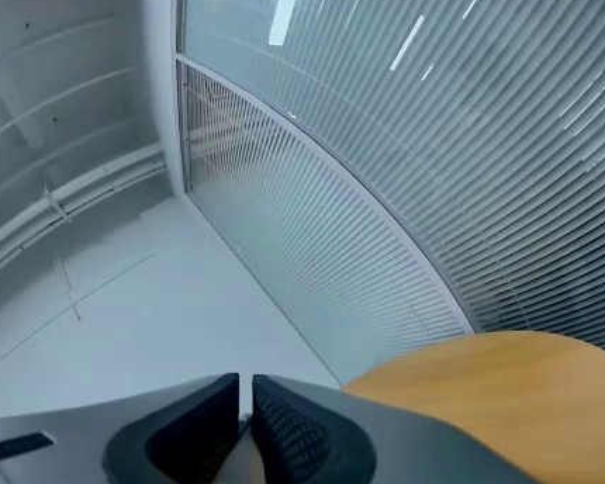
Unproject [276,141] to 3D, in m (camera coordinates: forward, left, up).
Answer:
(0.749, 0.084, 0.371)

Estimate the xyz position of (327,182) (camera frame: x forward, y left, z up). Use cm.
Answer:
(70.3, -8.4, 19.5)

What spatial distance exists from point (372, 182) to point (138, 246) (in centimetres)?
162.6

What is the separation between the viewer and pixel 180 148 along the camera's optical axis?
1.18 metres

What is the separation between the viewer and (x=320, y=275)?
952 mm

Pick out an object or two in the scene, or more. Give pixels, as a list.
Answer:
- table [531, 408]

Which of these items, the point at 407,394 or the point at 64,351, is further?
the point at 64,351

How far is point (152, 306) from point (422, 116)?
1.63 meters

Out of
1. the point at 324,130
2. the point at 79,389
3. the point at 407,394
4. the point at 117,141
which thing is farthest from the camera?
the point at 117,141

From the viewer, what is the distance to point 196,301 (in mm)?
1255

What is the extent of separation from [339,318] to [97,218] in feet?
6.76

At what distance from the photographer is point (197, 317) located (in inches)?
47.67

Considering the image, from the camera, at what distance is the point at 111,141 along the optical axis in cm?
137.8

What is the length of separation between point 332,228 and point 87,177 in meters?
1.65

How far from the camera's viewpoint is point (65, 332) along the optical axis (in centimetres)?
83.4

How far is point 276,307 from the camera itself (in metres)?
1.39

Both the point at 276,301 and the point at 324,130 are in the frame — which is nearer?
the point at 324,130

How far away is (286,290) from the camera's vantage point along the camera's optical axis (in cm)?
121.6
